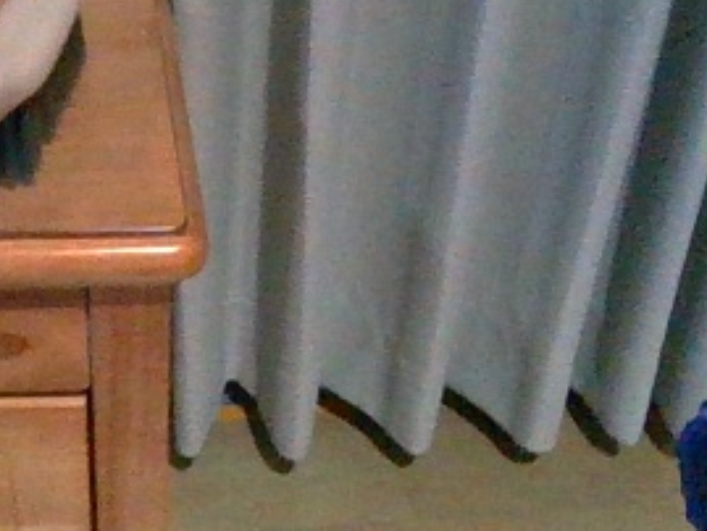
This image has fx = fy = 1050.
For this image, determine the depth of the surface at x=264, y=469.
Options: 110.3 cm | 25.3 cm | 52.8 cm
110.3 cm

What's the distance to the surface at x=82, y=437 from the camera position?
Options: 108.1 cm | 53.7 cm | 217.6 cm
53.7 cm

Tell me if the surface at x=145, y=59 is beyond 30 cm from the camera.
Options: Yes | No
Yes

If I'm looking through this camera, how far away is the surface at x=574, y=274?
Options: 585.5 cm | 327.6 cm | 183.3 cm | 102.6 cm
102.6 cm

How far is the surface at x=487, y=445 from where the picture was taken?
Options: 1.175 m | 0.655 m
1.175 m

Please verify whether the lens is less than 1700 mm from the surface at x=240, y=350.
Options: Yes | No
Yes

